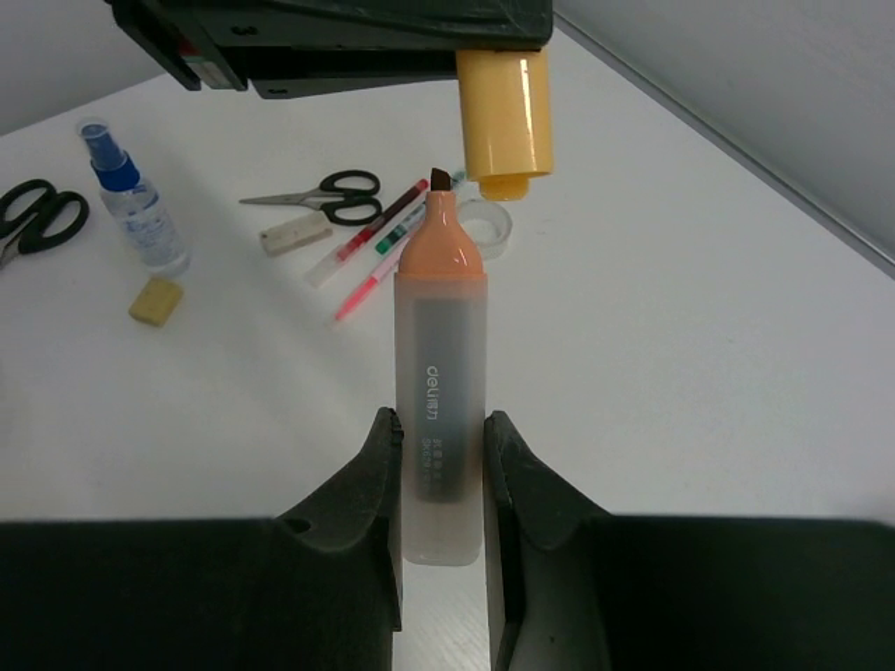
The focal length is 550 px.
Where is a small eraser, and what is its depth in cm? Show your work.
Pixel: (160, 297)
Edges: (142, 322), (169, 282)
Size in pixels = √((169 − 142)² + (322 − 282)²) = 48 px
True size ≈ 3.5 cm
Depth = focal length × true size ÷ size in pixels = 550 × 3.5 ÷ 48 = 40.1 cm
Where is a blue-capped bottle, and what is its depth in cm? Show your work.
Pixel: (129, 195)
Edges: (110, 210), (151, 184)
Size in pixels = √((151 − 110)² + (210 − 184)²) = 49 px
True size ≈ 3.0 cm
Depth = focal length × true size ÷ size in pixels = 550 × 3.0 ÷ 49 = 33.7 cm
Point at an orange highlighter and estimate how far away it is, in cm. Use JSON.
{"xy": [439, 280], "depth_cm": 12.1}
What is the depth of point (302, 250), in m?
0.436
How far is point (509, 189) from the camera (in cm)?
14.9
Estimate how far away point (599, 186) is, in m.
0.509
